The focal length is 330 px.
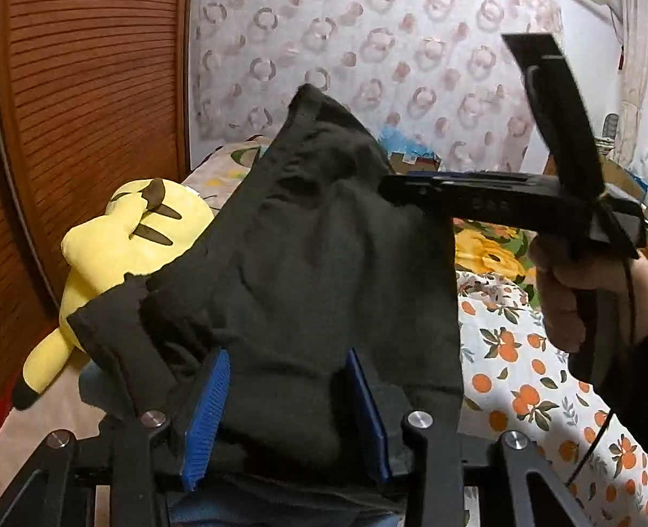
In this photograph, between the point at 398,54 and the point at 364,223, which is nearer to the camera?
the point at 364,223

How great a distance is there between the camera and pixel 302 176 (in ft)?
0.59

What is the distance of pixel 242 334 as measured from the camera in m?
0.11

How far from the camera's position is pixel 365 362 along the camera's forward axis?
0.10 metres

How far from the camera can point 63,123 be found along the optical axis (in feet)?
1.51

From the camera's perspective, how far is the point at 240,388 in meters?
0.10

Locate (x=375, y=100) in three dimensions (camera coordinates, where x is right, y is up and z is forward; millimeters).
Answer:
(313, 933, 1748)

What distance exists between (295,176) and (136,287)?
102mm

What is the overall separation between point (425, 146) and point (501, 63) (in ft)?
2.44

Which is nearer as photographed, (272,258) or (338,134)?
(272,258)

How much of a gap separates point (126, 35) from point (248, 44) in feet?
4.18

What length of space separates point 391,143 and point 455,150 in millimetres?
423

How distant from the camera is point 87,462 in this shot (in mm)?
51

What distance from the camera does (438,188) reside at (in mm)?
181

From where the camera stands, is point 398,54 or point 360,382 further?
point 398,54

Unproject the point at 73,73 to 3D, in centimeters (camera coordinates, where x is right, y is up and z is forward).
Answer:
(-47.9, 39.0, 43.8)

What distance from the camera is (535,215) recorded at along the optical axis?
149 millimetres

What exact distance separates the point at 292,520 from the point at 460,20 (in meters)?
2.11

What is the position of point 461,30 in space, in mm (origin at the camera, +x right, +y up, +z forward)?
(815, 1300, 1421)

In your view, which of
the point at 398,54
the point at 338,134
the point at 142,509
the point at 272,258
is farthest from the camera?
the point at 398,54

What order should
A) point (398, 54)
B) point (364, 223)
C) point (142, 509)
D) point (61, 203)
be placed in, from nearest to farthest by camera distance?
point (142, 509)
point (364, 223)
point (61, 203)
point (398, 54)

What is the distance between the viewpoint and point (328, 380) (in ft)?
0.35

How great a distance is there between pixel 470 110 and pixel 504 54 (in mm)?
442
